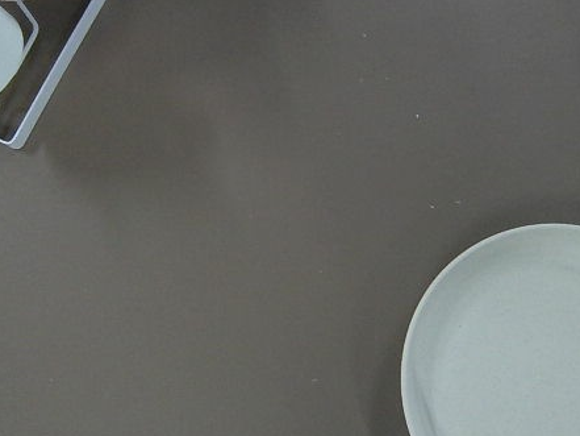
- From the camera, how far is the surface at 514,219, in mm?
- Around 416 mm.
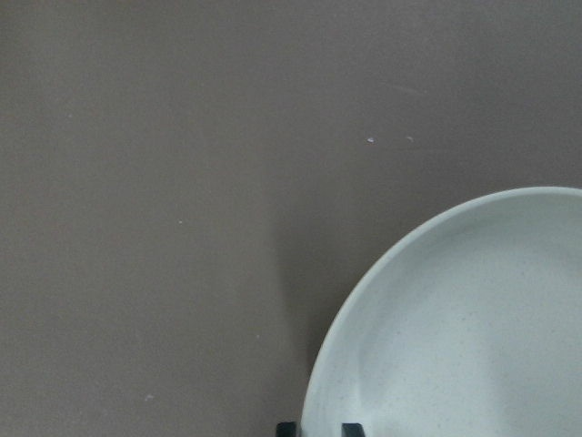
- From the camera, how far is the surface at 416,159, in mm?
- Around 186 mm.
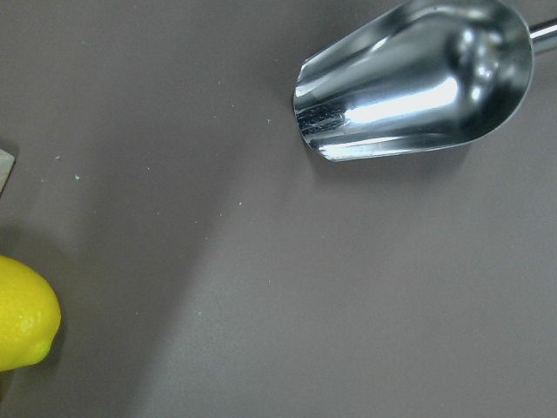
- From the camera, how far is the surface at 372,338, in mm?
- Around 300 mm.
